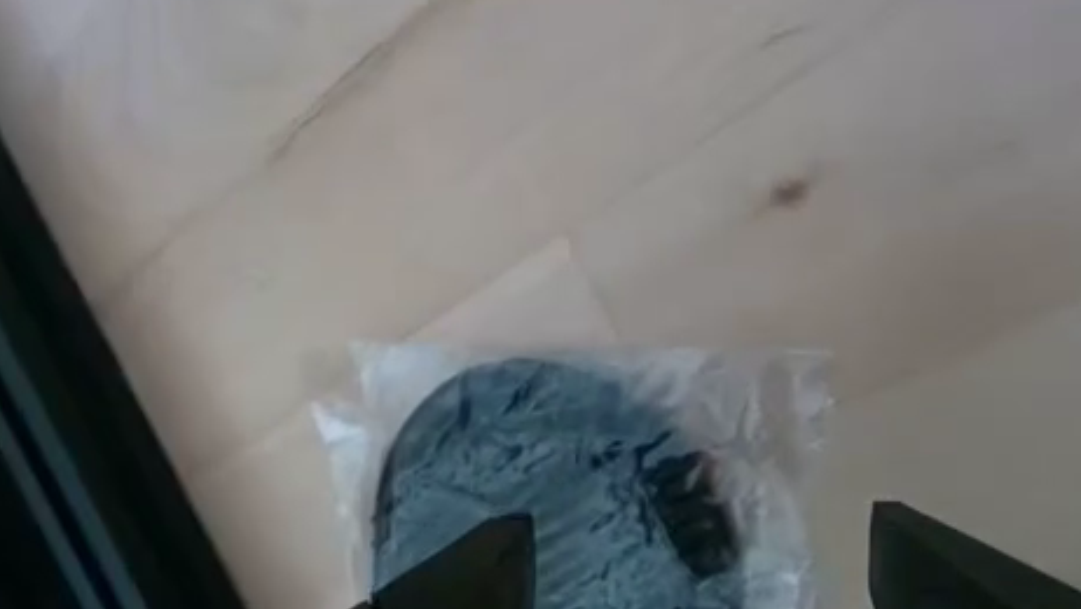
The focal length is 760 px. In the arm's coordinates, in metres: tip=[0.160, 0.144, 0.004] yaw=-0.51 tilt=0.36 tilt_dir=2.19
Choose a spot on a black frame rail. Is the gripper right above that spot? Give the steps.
Black frame rail: pixel (12, 436)
Where the gripper would land: (713, 503)
Offset right in the image ~ -0.153 m
Offset up in the image ~ 0.001 m
Image right, in the arm's axes = (cos(yaw), sin(yaw)) = (cos(-0.51), sin(-0.51)) = (0.873, -0.488)
Image up, in the arm's axes = (-sin(yaw), cos(yaw)) = (0.488, 0.873)
Move = offset right * image right + offset up * image up = -0.153 * (0.873, -0.488) + 0.001 * (0.488, 0.873) = (-0.133, 0.076) m
Goal = tip + move = (0.160, 0.144) + (-0.133, 0.076) = (0.027, 0.220) m
Distance to move = sqrt((-0.133)**2 + 0.076**2) = 0.153 m
Lined up (within 0.02 m)? 0.153 >= 0.02, so no
